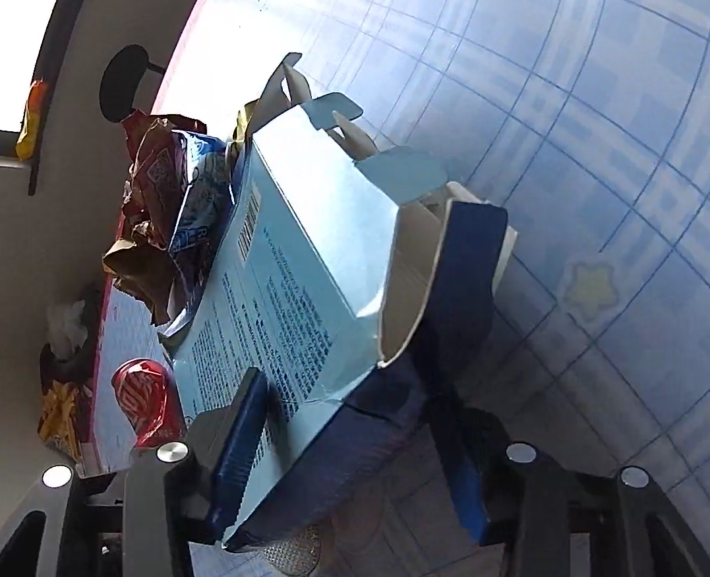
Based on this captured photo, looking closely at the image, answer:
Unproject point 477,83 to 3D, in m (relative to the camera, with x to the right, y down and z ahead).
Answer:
(0.044, -0.072, 0.126)

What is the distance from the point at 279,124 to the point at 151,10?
1263mm

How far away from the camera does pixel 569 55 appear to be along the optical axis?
94mm

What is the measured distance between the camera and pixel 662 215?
8.3 centimetres

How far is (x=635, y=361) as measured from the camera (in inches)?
3.59

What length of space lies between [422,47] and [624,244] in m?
0.11

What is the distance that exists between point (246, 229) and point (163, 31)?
1.27 metres

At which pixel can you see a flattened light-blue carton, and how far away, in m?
(293,288), 0.115 m

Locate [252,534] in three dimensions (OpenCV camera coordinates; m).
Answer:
(-0.037, 0.090, 0.125)

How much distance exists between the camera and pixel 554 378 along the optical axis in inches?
4.30

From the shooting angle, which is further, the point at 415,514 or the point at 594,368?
the point at 415,514

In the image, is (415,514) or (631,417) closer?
(631,417)

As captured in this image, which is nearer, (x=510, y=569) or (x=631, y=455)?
(x=510, y=569)

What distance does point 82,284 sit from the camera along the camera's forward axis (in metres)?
1.31

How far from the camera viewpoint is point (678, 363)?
8.1 cm

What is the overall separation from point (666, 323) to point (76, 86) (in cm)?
140.3

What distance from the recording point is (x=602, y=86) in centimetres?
8.9

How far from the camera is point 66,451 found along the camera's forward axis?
3.475 ft
